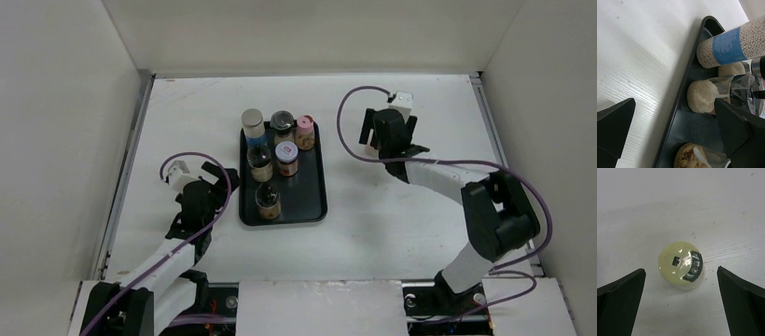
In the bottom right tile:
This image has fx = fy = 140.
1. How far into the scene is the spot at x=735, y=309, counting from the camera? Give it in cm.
about 9.6 centimetres
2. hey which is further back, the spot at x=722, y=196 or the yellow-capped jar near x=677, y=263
the spot at x=722, y=196
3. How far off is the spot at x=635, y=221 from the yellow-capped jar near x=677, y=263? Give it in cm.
about 17.9 centimetres
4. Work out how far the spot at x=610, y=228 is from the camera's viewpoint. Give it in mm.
about 280 millimetres
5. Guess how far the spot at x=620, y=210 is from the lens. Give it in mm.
about 288 millimetres
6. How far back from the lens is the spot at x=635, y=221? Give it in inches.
about 11.0 inches
